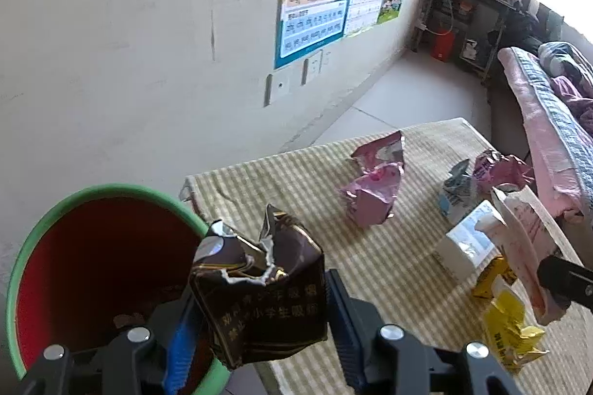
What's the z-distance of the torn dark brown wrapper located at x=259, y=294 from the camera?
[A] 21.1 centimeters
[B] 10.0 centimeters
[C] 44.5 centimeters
[B]

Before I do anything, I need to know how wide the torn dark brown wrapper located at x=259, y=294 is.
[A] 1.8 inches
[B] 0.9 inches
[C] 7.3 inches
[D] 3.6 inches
[A]

